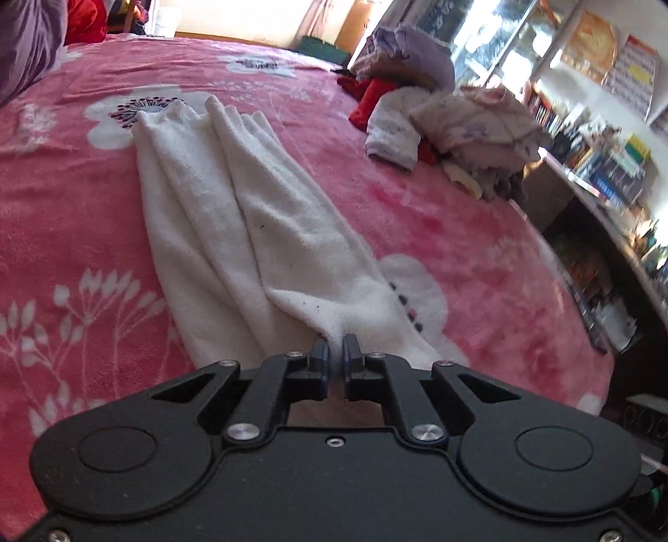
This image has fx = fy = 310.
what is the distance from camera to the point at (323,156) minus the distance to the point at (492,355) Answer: About 4.2 in
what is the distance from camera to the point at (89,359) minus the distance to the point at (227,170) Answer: About -4.6 in
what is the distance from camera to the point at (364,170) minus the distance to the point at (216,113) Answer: About 5.1 in
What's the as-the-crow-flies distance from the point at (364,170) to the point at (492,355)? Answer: About 11.8 in
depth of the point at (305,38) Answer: About 97.0 in
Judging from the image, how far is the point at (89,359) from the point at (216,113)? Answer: About 11.1 in
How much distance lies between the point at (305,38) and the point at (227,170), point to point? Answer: About 122.8 in
